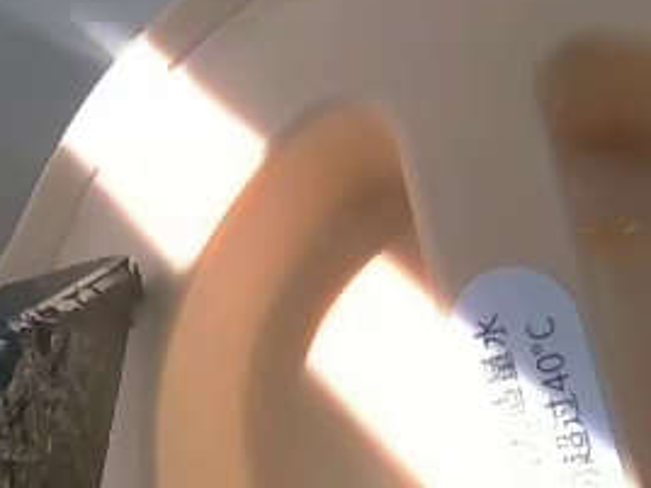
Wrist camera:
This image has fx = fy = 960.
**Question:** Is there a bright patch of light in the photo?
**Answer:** Yes, bright light is visible in the photo.

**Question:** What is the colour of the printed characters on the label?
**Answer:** Dark grey or black

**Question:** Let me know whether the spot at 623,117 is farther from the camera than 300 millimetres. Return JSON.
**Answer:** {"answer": false}

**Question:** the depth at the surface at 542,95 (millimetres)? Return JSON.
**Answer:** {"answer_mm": 101}

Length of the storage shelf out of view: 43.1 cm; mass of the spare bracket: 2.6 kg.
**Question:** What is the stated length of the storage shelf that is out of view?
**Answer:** The stated length of the storage shelf is 43.1 cm.

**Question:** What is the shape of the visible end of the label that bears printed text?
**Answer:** The visible end of the label is rounded.

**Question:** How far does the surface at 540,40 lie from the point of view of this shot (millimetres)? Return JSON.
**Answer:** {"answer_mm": 101}

